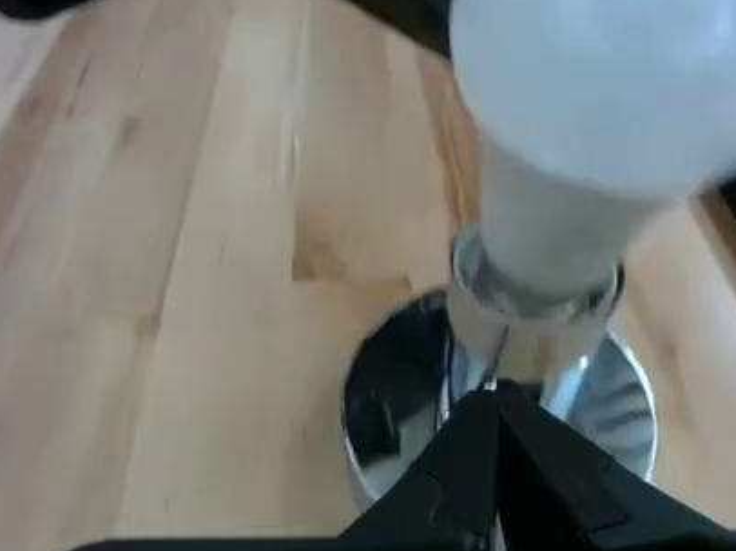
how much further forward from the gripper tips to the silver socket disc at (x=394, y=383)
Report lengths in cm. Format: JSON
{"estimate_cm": 6.3}
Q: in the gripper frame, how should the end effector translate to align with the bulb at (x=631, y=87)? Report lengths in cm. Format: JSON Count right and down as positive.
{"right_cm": 1.5, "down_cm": -5.6}
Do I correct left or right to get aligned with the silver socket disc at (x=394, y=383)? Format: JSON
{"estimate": "left"}
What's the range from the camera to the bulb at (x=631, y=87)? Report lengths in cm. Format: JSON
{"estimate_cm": 8.2}
